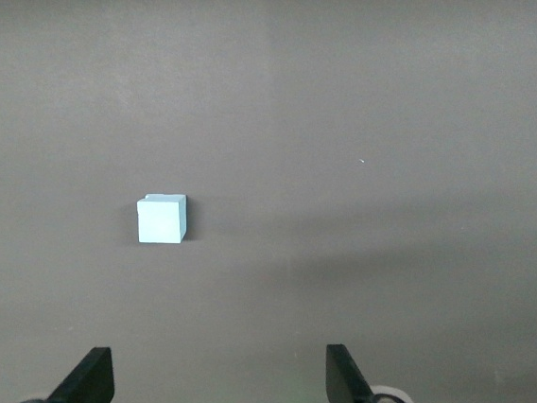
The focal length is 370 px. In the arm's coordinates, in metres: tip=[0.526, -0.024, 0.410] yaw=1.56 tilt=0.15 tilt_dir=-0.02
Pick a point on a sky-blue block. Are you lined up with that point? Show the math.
Sky-blue block: at (162, 212)
Going straight down, the gripper lands at: (237, 208)
Offset right in the picture ≈ -0.102 m
Offset up in the picture ≈ 0.008 m
Picture right, in the arm's axes = (cos(yaw), sin(yaw)) = (cos(1.56), sin(1.56)) = (0.011, 1.000)
Picture up, in the arm's axes = (-sin(yaw), cos(yaw)) = (-1.000, 0.011)
Move = offset right * picture right + offset up * picture up = -0.102 * (0.011, 1.000) + 0.008 * (-1.000, 0.011) = (-0.009, -0.102) m
New position = tip + move = (0.526, -0.024) + (-0.009, -0.102) = (0.517, -0.126) m
Distance to move = sqrt((-0.009)^2 + (-0.102)^2) = 0.102 m
Lined up (within 0.02 m)? 0.102 >= 0.02, so no
